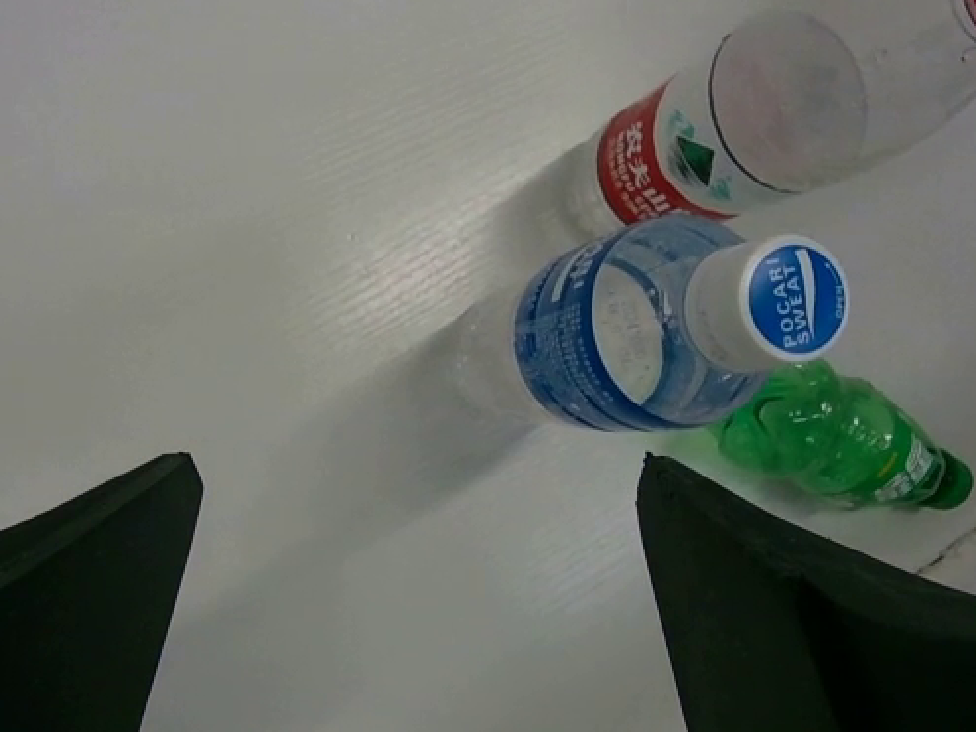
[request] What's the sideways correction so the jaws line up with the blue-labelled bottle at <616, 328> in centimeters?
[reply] right: 5.3 cm
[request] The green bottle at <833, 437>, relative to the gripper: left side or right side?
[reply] right
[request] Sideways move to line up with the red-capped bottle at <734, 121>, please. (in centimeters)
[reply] right: 10.4 cm
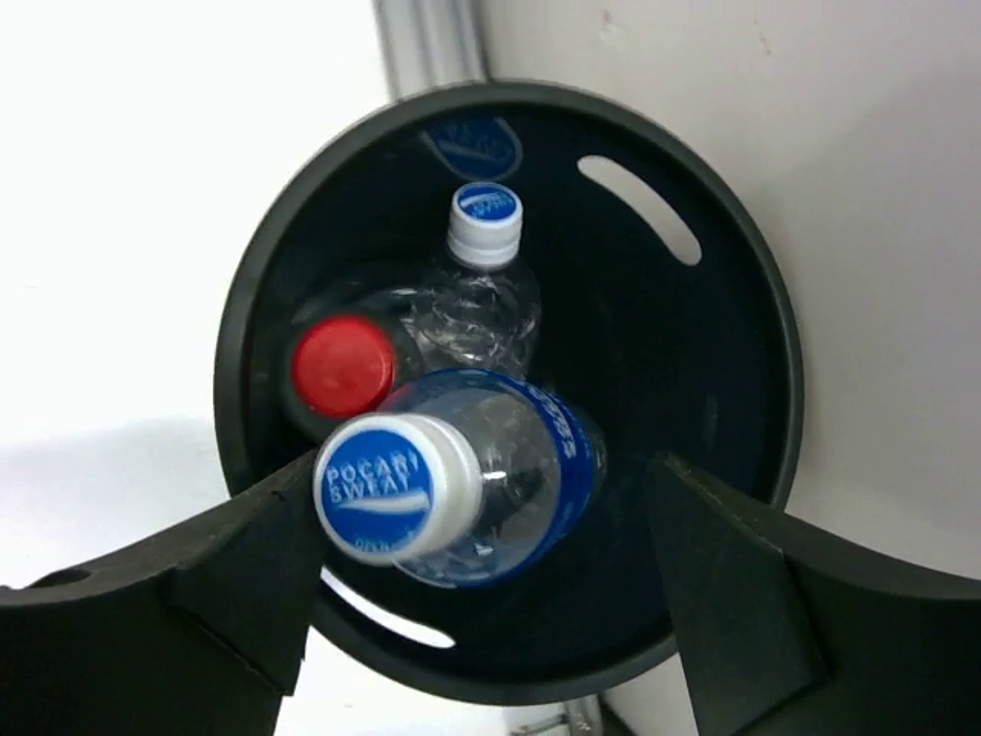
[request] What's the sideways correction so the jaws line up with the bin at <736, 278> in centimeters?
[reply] right: 9.1 cm
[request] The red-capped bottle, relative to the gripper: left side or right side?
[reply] left
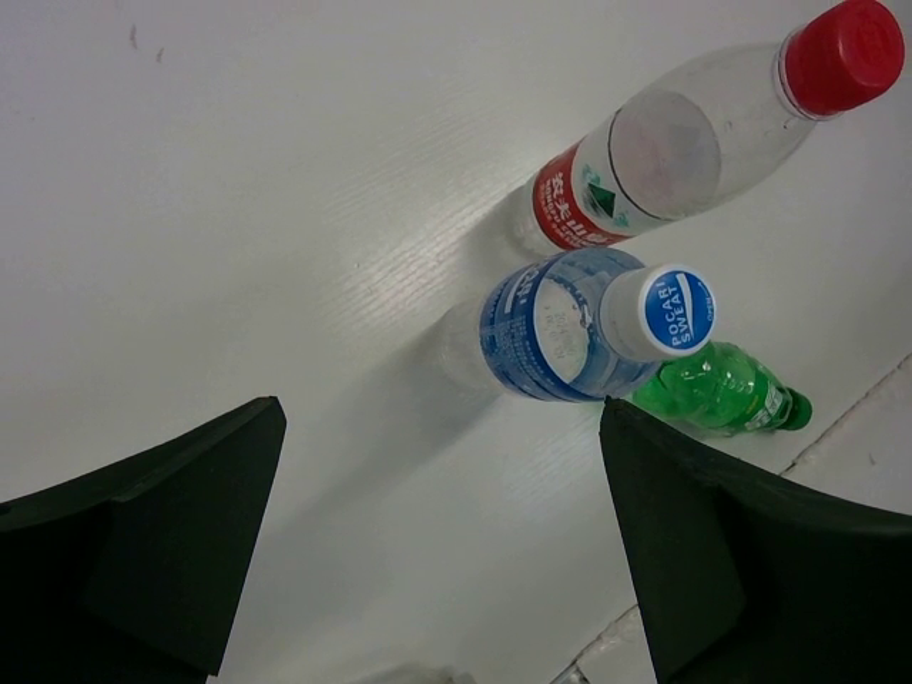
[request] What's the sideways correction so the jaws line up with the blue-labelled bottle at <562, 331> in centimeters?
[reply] right: 4.4 cm
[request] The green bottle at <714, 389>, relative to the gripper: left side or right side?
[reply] right
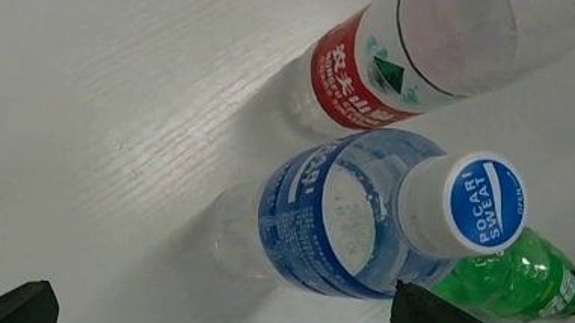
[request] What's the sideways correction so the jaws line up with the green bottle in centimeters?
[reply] right: 16.9 cm
